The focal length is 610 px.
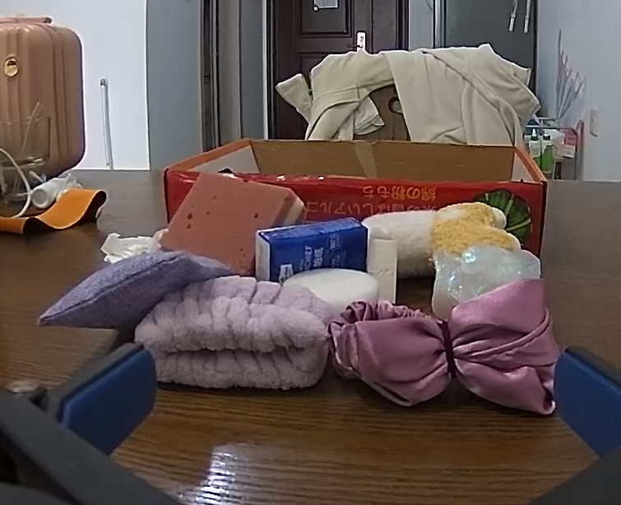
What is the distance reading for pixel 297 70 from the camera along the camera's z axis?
4803mm

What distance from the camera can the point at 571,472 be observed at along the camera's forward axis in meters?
0.225

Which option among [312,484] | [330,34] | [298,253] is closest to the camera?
[312,484]

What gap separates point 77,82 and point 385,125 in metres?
0.714

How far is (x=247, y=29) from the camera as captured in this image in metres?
4.392

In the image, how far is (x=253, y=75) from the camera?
4.612 m

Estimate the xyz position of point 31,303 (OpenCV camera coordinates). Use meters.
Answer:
(-0.203, 0.040, 0.412)

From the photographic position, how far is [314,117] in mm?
1355

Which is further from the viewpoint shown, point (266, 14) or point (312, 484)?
point (266, 14)

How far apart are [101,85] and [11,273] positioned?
8.875 ft

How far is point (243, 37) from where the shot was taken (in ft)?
14.066

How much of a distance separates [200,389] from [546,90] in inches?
107.59

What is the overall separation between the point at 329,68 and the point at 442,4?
1.935 metres

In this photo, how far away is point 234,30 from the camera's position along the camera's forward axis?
162.03 inches

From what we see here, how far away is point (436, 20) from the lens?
9.945ft

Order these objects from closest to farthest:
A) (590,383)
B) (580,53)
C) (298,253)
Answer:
(590,383)
(298,253)
(580,53)

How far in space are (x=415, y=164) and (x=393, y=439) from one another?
0.464 meters

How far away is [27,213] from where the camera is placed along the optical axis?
0.655 meters

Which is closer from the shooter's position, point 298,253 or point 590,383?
point 590,383

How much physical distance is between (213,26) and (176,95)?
0.954 m

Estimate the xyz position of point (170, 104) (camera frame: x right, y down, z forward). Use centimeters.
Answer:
(-76.9, -79.5, 320.1)

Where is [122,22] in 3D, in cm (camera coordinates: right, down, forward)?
(-95.6, -112.3, 279.3)
